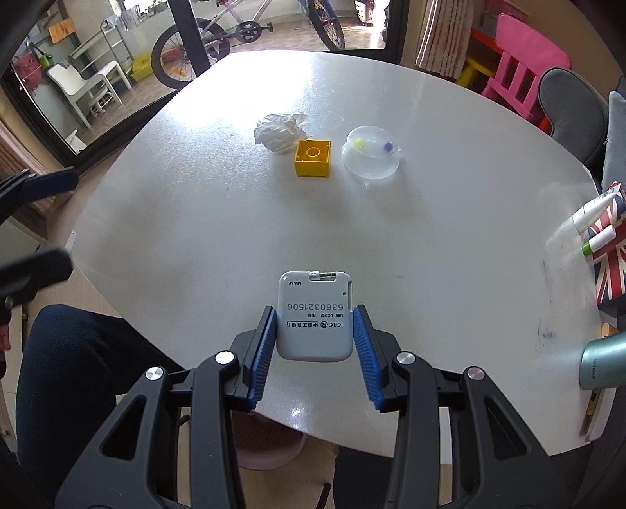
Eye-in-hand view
How far away does pixel (249, 83) sit from the point where this was shot?
0.319 m.
Checking: how far is the white table located at (196, 235) from my camera right now?
0.213 m.
how far between the yellow toy brick located at (312, 157) and the white table located at (196, 235)
0.133 m.
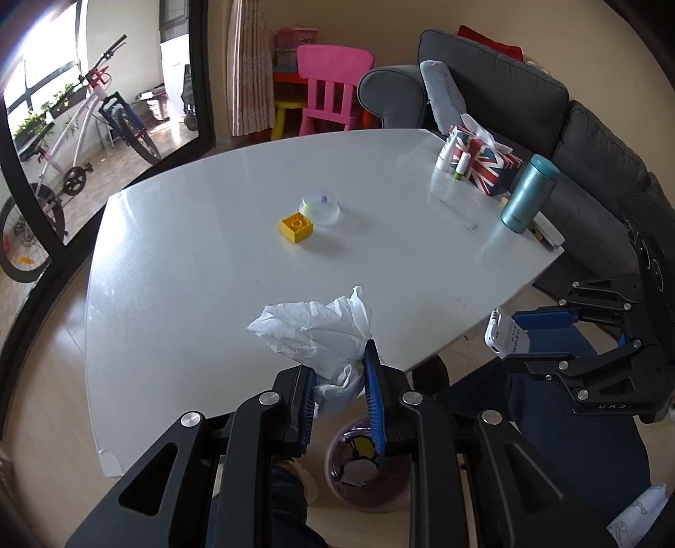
How far away does pixel (529, 423) sit from the point where this was shot?
0.239 m.
Checking: how far is the flag-patterned tissue box located at (487, 167) from my camera right now?
0.454 m.
how far between the yellow block located at (296, 228) and pixel (405, 146)
0.427 m.
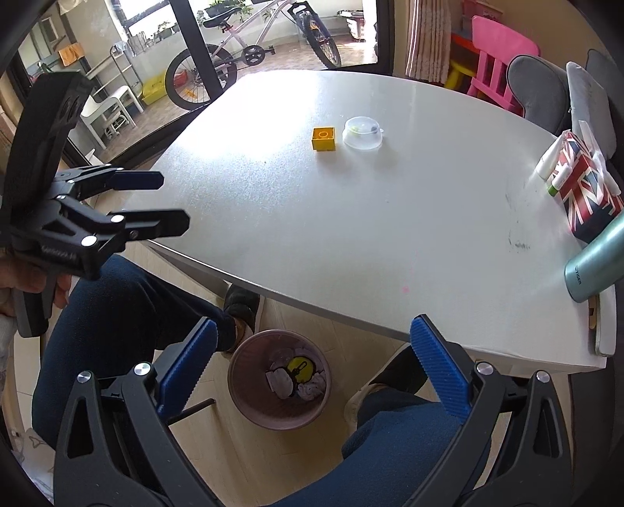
How far away does pixel (202, 358) sit from the point where this was shot?
0.089 m.
Checking: how far is pixel (362, 285) from my camera right now?
0.231 m.
how far between pixel (362, 285) and pixel (416, 208)
0.116 m.
